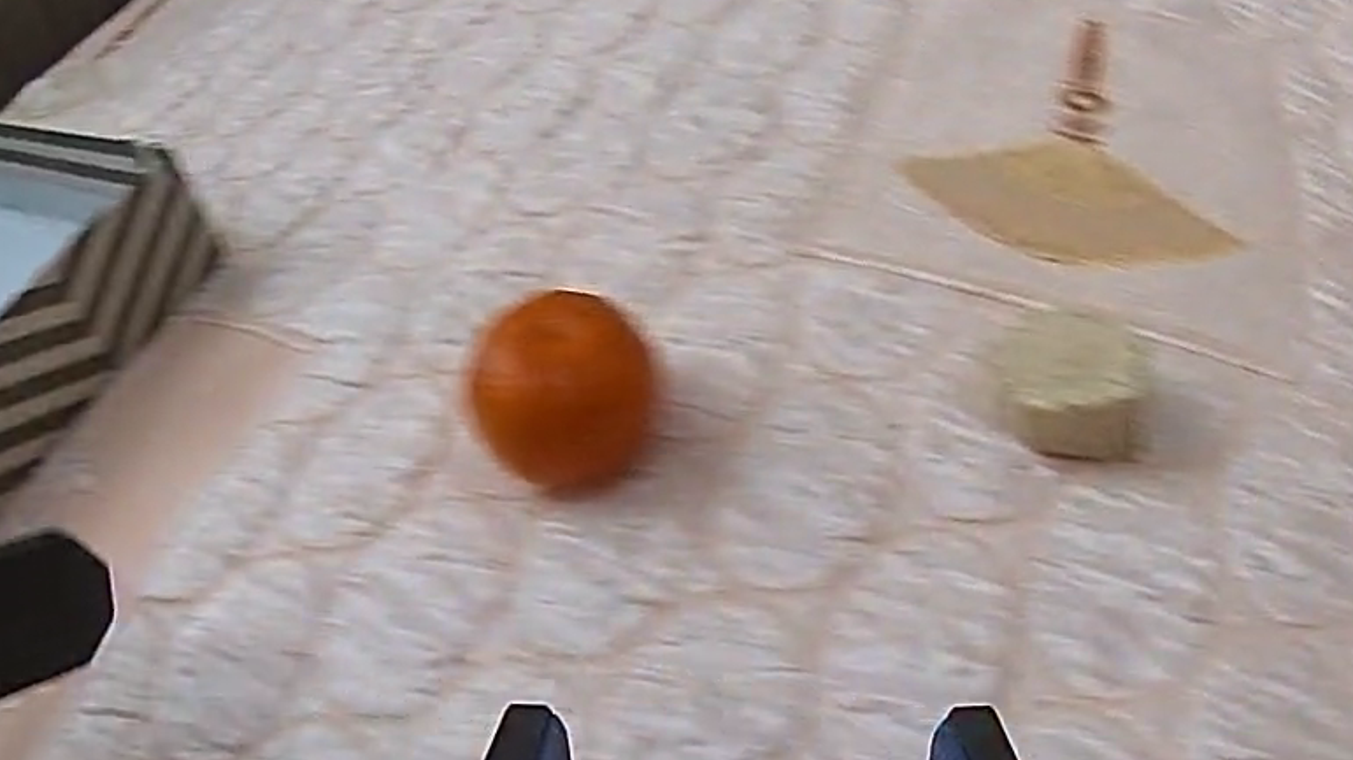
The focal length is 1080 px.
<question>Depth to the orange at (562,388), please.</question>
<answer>Estimated at 174 millimetres.</answer>
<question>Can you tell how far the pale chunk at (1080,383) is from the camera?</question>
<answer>170 millimetres from the camera.</answer>
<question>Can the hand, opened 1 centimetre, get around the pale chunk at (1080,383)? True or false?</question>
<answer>False.</answer>
